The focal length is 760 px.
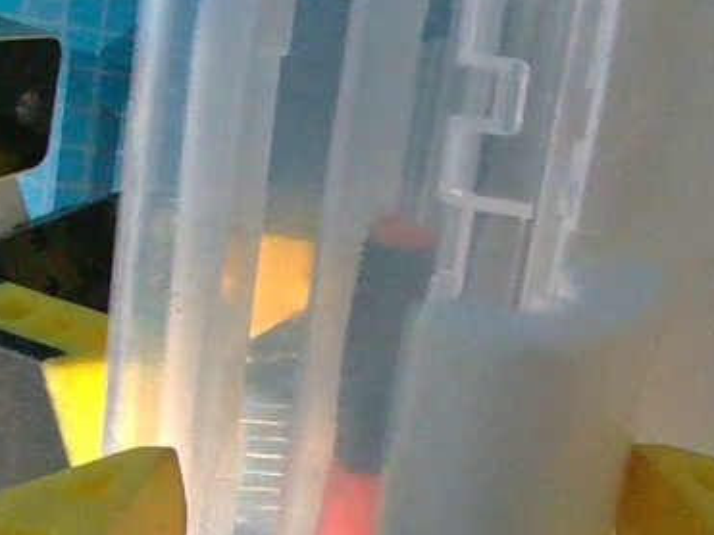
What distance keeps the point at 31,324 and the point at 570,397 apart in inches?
5.20

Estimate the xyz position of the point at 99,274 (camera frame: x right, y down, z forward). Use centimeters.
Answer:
(-8.5, 0.2, 25.2)

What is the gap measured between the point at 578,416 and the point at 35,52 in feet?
0.633

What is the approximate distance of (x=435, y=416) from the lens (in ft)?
0.275

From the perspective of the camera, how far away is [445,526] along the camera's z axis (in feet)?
0.276

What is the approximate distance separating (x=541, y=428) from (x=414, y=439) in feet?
0.046

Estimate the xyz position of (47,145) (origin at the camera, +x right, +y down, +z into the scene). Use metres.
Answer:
(-0.095, -0.038, 0.232)

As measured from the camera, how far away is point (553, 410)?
0.269 ft

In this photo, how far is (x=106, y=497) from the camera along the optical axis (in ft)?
0.260

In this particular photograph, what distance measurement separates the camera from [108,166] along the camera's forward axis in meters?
0.740

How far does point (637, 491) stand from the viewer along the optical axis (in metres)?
0.087

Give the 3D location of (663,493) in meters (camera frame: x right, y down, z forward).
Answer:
(0.032, 0.024, 0.080)

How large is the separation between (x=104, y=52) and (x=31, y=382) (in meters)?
0.629

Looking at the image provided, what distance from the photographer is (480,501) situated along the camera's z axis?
0.272 ft

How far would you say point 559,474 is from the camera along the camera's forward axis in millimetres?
83

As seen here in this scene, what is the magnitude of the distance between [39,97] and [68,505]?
0.577ft

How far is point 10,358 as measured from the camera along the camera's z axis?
0.161 m
